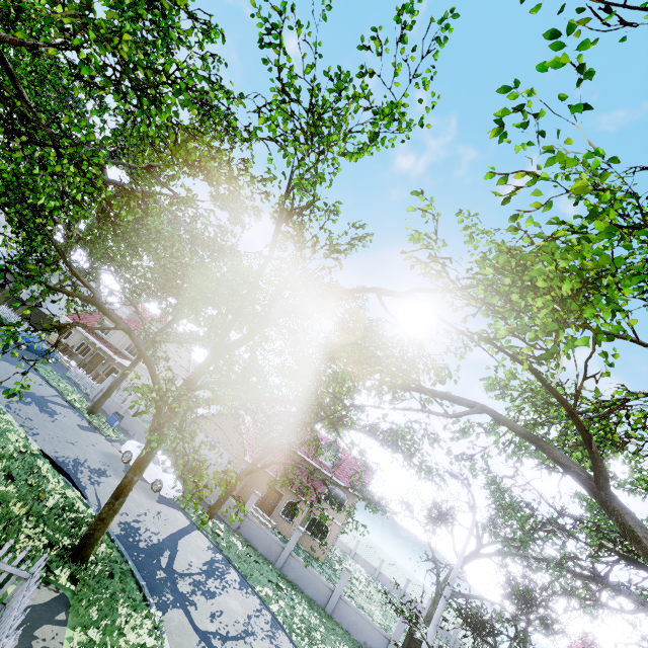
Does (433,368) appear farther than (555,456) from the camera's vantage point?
Yes

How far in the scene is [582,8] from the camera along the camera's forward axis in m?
3.87

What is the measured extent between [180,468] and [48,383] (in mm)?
23423

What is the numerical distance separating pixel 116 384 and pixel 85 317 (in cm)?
2084

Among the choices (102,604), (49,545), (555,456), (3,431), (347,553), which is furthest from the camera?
(347,553)

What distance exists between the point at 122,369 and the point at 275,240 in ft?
105

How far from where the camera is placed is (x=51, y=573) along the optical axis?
8047 mm

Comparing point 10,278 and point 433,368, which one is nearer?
point 433,368

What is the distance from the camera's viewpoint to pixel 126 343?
34844mm

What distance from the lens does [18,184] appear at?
7.00 metres

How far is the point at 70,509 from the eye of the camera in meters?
11.0

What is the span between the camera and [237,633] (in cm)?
1124

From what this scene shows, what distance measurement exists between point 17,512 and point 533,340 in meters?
13.4

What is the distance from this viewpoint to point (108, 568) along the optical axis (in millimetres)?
9742

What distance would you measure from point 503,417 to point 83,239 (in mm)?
20201

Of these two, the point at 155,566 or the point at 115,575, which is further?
the point at 155,566

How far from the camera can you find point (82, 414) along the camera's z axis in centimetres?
2191

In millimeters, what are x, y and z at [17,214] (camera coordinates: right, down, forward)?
(-7555, -2710, 7992)

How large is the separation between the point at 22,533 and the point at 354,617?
17779mm

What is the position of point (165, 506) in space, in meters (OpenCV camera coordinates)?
(-8.40, 9.69, 17.17)

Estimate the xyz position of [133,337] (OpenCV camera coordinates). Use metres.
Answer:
(-5.55, 0.40, 9.43)

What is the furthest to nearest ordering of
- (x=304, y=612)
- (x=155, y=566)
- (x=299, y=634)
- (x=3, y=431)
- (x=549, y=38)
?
(x=304, y=612)
(x=299, y=634)
(x=3, y=431)
(x=155, y=566)
(x=549, y=38)

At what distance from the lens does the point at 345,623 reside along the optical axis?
1833 centimetres
